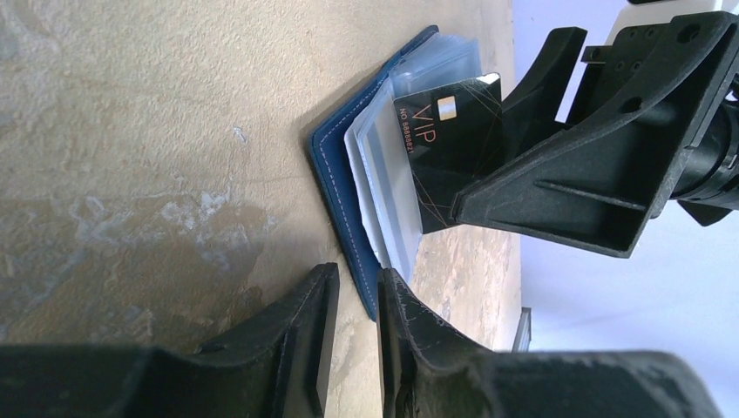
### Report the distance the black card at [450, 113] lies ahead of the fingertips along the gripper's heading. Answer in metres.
0.085 metres

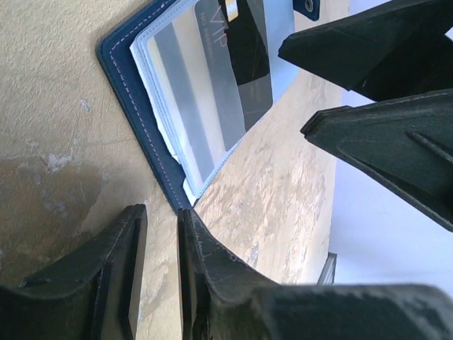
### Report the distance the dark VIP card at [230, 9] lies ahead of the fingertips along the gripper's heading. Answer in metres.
0.085 metres

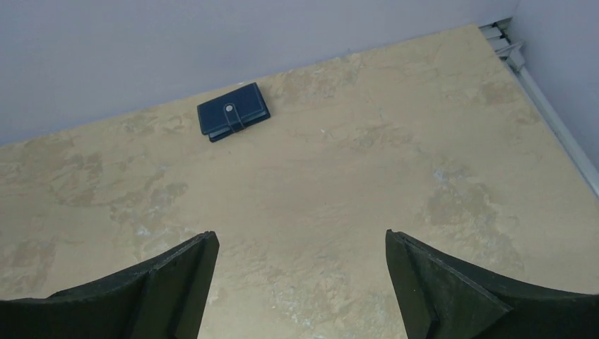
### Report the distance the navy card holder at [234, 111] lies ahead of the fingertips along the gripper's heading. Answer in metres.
0.334 metres

